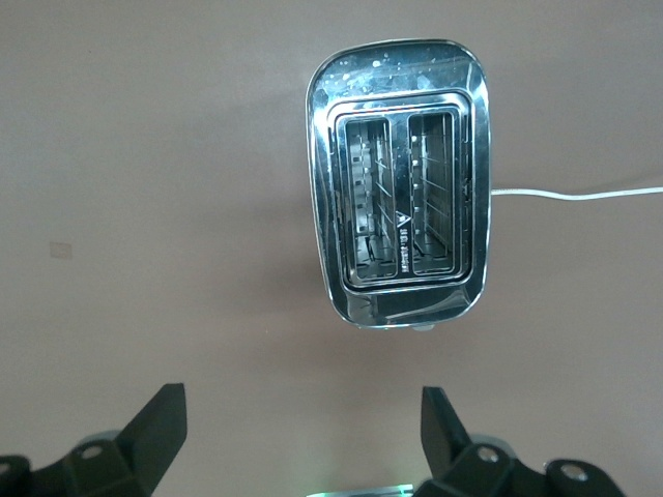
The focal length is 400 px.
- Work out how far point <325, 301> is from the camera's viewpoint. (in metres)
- 0.568 m
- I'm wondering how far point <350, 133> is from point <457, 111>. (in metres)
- 0.098 m
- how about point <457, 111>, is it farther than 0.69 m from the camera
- No
